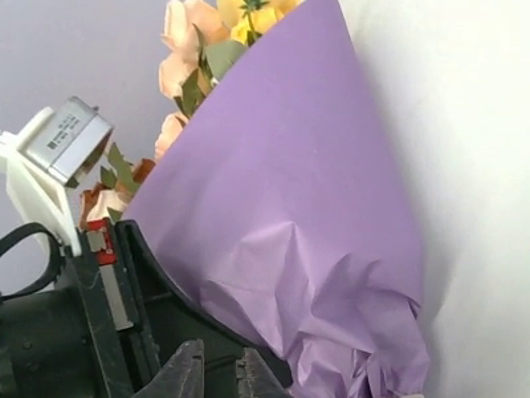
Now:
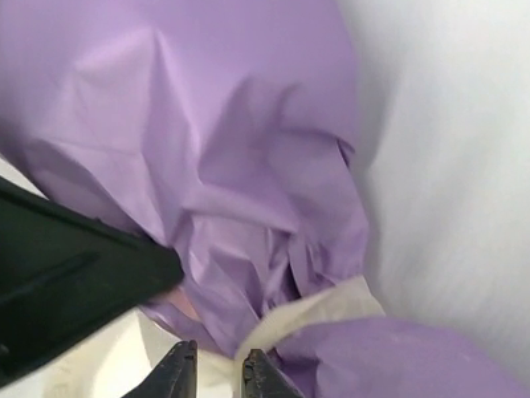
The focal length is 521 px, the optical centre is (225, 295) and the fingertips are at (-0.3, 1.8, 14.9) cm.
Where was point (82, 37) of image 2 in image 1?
[248, 224]
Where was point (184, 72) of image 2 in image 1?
[308, 248]
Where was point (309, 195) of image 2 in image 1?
[385, 333]
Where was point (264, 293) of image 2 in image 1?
[347, 395]
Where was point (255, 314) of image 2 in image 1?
out of view
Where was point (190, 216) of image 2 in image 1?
[301, 339]
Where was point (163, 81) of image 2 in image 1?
[294, 253]
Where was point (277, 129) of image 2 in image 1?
[365, 287]
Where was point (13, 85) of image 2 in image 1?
[201, 249]
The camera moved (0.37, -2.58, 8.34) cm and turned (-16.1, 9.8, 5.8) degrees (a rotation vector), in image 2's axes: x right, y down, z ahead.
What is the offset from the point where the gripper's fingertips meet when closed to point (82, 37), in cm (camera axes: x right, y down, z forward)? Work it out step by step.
In image 1: (248, 224)
Lens distortion: small
Without the rotation = (248, 224) rotated by (16.1, -9.8, -5.8) degrees = (140, 66)
Shift in x = 140 − 82 = 58 px
Pixels from centre = 140 − 225 = -85 px
Depth = (focal length × move right − pixels from centre × move ahead) ÷ shift = (521 × 0.37 − (-85) × 8.34) ÷ 58 = (192.77 − (-708.9)) ÷ 58 = 901.67 ÷ 58 = 15.5 cm
Right of the camera = (x − centre x) × depth ÷ focal length = (82 − 225) × 15.5 ÷ 521 = -4.3 cm
Down from the camera = (y − centre y) × depth ÷ focal length = (37 − 295) × 15.5 ÷ 521 = -7.7 cm
Offset = (right, down, depth) − fingertips = (-4.3, -7.7, 15.5) − (-0.3, 1.8, 14.9) = (-4.0, -9.5, 0.6) cm
Would closing now pinch that exact spot? no
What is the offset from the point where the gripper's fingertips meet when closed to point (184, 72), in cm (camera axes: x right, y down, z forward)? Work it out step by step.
In image 1: (308, 248)
Lens distortion: small
Without the rotation = (308, 248) rotated by (16.1, -9.8, -5.8) degrees = (207, 90)
Shift in x = 207 − 184 = 23 px
Pixels from centre = 207 − 225 = -18 px
Depth = (focal length × move right − pixels from centre × move ahead) ÷ shift = (521 × 0.37 − (-18) × 8.34) ÷ 23 = (192.77 − (-150.12)) ÷ 23 = 342.89 ÷ 23 = 14.9 cm
Right of the camera = (x − centre x) × depth ÷ focal length = (184 − 225) × 14.9 ÷ 521 = -1.2 cm
Down from the camera = (y − centre y) × depth ÷ focal length = (72 − 295) × 14.9 ÷ 521 = -6.4 cm
Offset = (right, down, depth) − fingertips = (-1.2, -6.4, 14.9) − (-0.3, 1.8, 14.9) = (-0.9, -8.2, 0.0) cm
Would closing now pinch that exact spot? no
